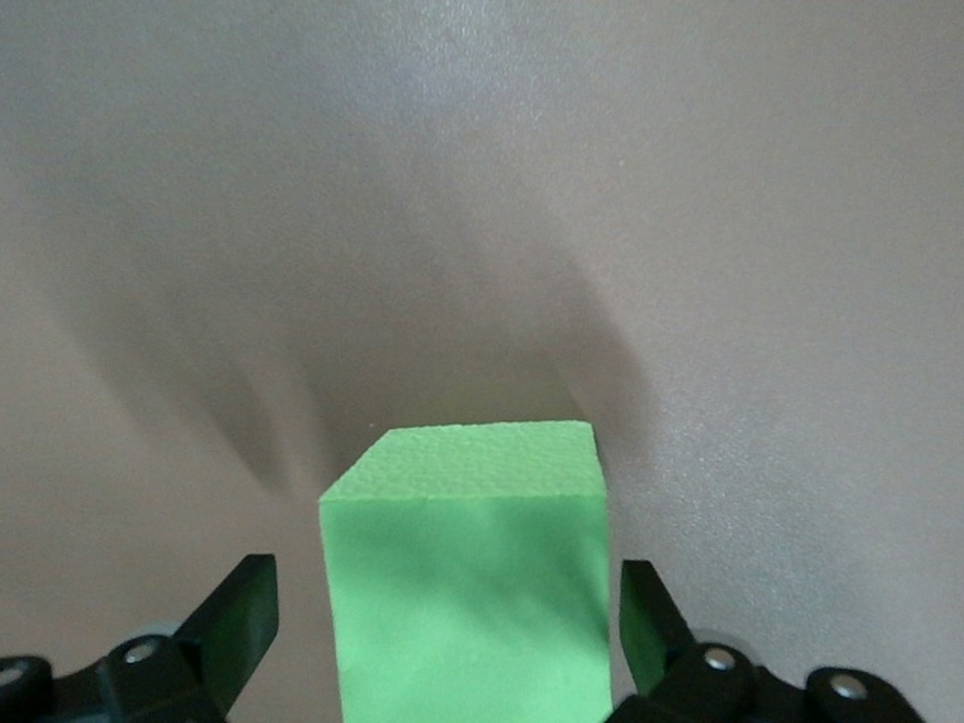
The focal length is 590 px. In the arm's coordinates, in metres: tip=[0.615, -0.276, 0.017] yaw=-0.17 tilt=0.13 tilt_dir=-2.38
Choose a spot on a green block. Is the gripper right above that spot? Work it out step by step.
Green block: at (467, 535)
Where the gripper would land: (450, 588)
Gap right in the picture ≈ 0.010 m
Gap up in the picture ≈ 0.036 m
Picture right, in the arm's axes = (cos(yaw), sin(yaw)) = (cos(-0.17), sin(-0.17)) = (0.986, -0.169)
Picture up, in the arm's axes = (-sin(yaw), cos(yaw)) = (0.169, 0.986)
Move = gap right × picture right + gap up × picture up = 0.010 × (0.986, -0.169) + 0.036 × (0.169, 0.986) = (0.016, 0.034) m
Target = tip + move = (0.615, -0.276) + (0.016, 0.034) = (0.631, -0.242) m
Length of the move = √(0.016² + 0.034²) = 0.038 m
Lined up (within 0.02 m)? 0.038 ≥ 0.02, so no
